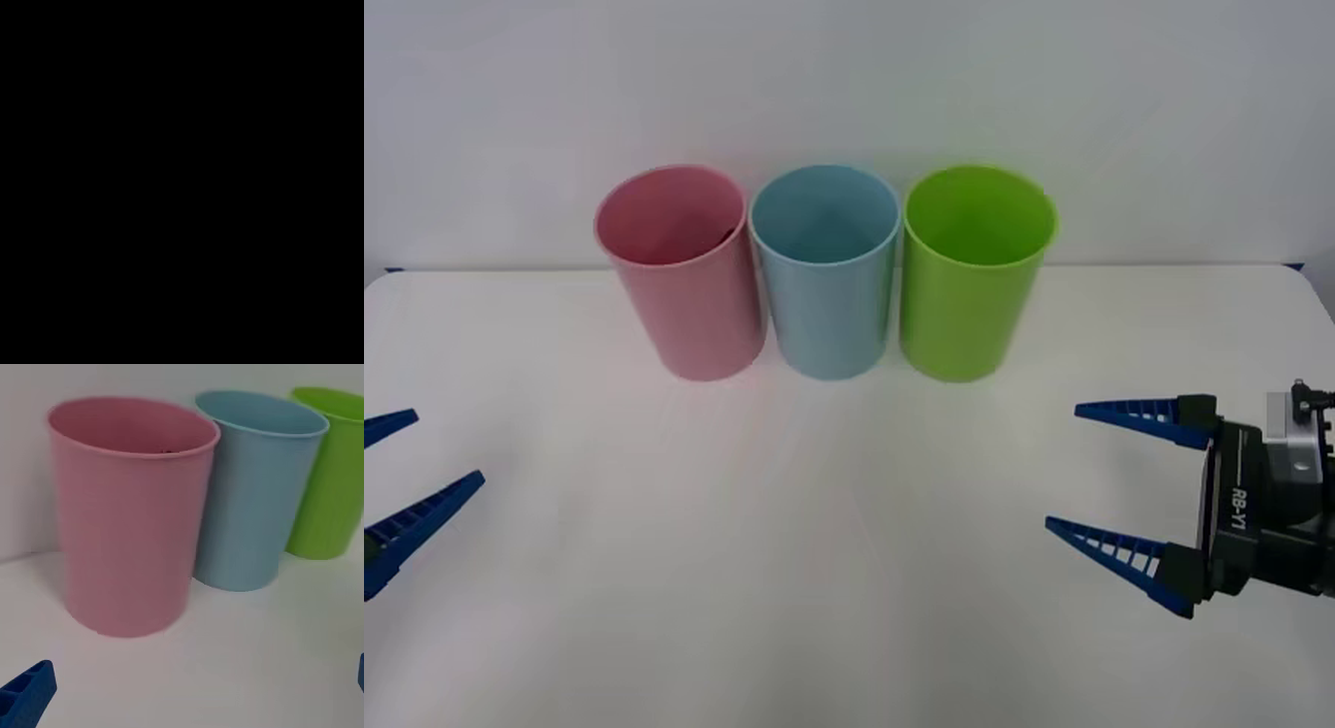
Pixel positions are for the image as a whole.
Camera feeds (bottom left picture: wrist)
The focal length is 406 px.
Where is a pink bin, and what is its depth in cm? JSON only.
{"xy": [130, 517], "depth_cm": 35.9}
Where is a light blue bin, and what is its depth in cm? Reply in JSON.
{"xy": [254, 490], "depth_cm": 45.2}
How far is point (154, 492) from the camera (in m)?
0.349
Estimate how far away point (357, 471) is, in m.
0.542
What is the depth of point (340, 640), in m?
0.481
